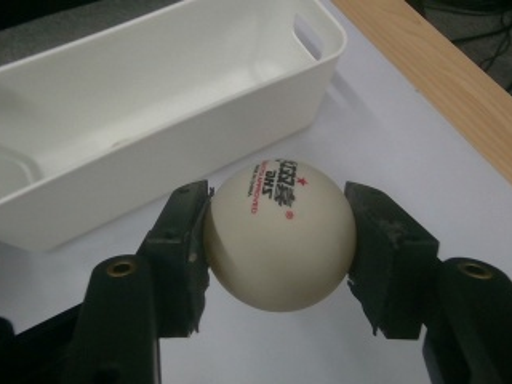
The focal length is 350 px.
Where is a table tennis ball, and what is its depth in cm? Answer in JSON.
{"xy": [295, 242], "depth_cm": 6.9}
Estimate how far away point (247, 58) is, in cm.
33.4
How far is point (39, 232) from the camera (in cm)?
23.5
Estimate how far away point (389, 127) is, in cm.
31.9
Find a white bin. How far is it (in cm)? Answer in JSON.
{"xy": [117, 116], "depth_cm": 30.9}
